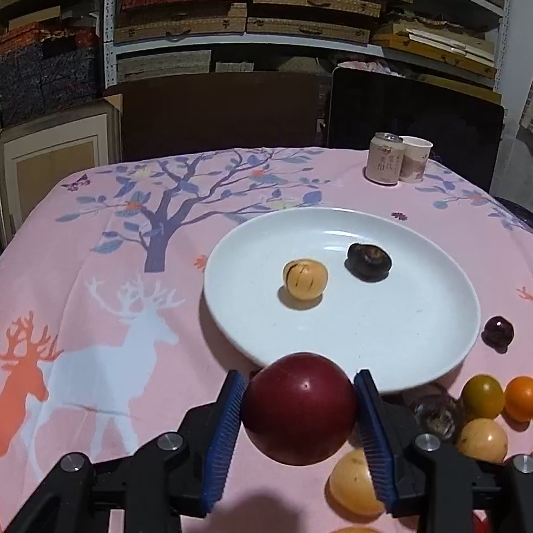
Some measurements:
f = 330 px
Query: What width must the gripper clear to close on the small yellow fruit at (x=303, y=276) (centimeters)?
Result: 3.9 cm
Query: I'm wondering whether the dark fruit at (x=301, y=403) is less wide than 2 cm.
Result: no
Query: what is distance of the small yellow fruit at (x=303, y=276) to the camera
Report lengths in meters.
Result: 0.285 m
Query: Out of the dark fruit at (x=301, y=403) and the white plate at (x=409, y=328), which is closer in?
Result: the dark fruit
